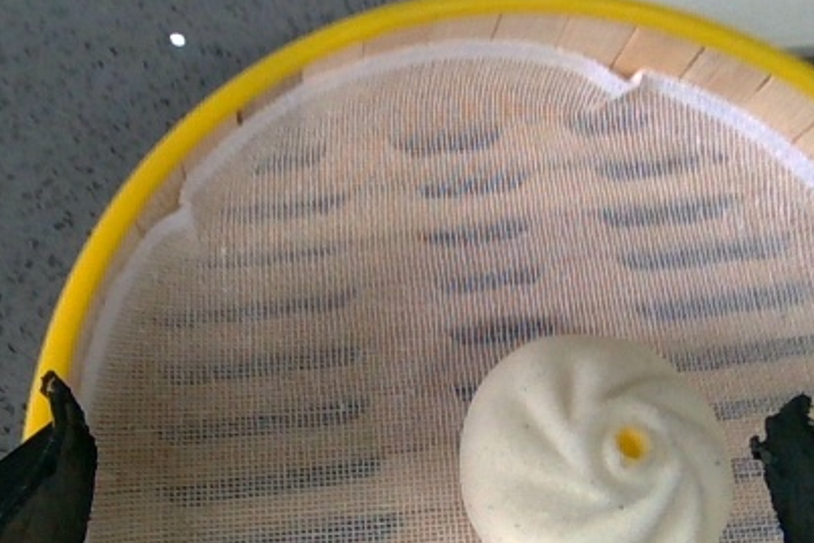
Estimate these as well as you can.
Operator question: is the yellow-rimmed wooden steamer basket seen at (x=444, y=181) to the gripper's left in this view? No
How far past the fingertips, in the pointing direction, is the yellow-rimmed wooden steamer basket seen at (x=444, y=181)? The yellow-rimmed wooden steamer basket seen at (x=444, y=181): 0.117 metres.
